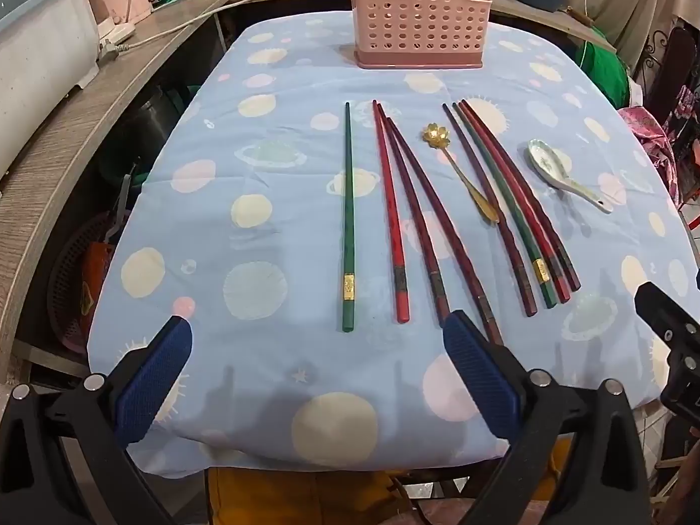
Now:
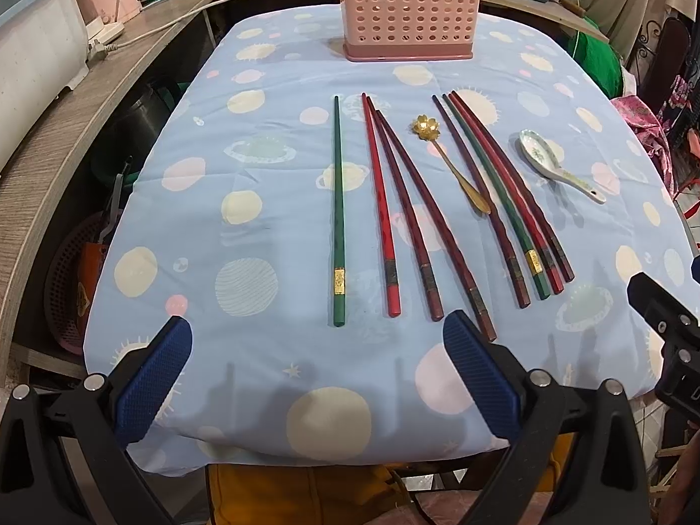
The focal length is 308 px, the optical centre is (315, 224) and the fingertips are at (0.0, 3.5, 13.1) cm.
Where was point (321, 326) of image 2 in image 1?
[328, 330]
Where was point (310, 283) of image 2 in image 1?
[319, 288]
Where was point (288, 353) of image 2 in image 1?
[294, 357]
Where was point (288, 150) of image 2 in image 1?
[299, 155]
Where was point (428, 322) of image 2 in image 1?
[436, 328]
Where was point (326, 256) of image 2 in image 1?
[336, 262]
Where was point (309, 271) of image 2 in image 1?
[317, 275]
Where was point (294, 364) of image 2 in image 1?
[301, 368]
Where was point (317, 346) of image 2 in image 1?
[323, 350]
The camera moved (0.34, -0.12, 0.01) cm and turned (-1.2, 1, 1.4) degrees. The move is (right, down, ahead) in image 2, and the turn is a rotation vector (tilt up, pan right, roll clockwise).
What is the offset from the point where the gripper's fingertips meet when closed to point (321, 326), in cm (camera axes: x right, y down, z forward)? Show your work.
Same point in image 1: (328, 330)
Lens distortion: small
Corrected for the turn = (328, 330) rotated by (1.2, -1, -1.4) degrees = (325, 322)
Parallax in x = 325 - 321 = 4 px, too small to triangulate
Estimated depth ≈ 19.4 cm
Right of the camera ≈ 0.4 cm
Down from the camera ≈ 6.6 cm
From the fingertips = (right, down, depth) - fingertips = (0.4, 6.6, 19.4) - (0.0, 3.5, 13.1) = (0.4, 3.1, 6.3) cm
Between the fingers? no
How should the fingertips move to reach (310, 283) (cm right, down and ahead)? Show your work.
Same point in image 1: (319, 288)
Lens distortion: small
Corrected for the turn = (319, 288) rotated by (1.2, -1, -1.4) degrees = (315, 281)
Parallax in x = 315 - 310 = 5 px, too small to triangulate
Estimated depth ≈ 21.0 cm
Right of the camera = (x - centre x) × depth / focal length = (310 - 315) × 21.0 / 308 = -0.3 cm
Down from the camera = (y - centre y) × depth / focal length = (283 - 224) × 21.0 / 308 = 4.0 cm
From the fingertips = (right, down, depth) - fingertips = (-0.3, 4.0, 21.0) - (0.0, 3.5, 13.1) = (-0.3, 0.5, 7.9) cm
Between the fingers? no
